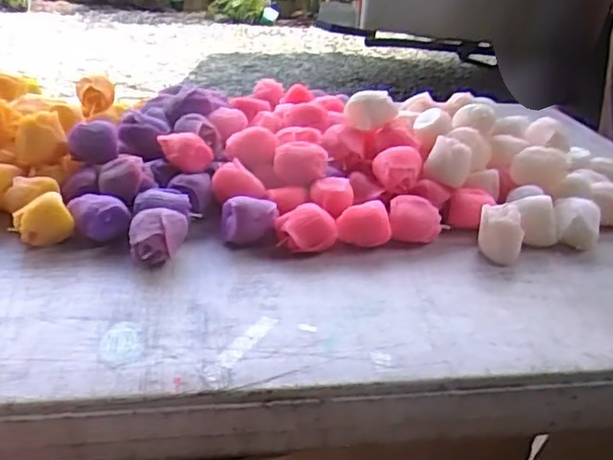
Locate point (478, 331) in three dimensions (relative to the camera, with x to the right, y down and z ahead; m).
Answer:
(0.112, 0.066, 0.411)

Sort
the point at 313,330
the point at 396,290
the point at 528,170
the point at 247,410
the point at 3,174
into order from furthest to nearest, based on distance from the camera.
the point at 528,170 → the point at 3,174 → the point at 396,290 → the point at 313,330 → the point at 247,410

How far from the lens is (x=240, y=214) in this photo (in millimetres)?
483

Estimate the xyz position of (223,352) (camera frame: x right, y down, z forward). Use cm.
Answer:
(-5.0, 7.3, 37.9)

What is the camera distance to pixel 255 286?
0.442 meters

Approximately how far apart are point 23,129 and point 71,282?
152 mm

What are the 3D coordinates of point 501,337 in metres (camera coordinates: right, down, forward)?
(0.125, 0.069, 0.406)

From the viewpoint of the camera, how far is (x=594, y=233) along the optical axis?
513 mm

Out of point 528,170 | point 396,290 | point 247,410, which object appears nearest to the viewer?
point 247,410

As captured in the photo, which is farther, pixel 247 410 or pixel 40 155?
pixel 40 155

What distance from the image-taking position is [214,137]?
57.6cm

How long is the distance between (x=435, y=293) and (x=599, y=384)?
0.391ft

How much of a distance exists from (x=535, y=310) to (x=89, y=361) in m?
0.293

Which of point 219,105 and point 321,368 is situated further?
point 219,105

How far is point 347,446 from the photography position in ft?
1.233

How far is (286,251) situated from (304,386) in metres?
0.143

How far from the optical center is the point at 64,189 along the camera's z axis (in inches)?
19.69

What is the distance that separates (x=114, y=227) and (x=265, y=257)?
0.379 ft

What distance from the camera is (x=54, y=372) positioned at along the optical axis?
0.357 m

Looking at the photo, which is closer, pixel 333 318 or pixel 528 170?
pixel 333 318

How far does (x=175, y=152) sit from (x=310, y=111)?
14.3 centimetres

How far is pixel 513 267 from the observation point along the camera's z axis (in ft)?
1.600

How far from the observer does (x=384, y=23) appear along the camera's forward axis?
2829 mm
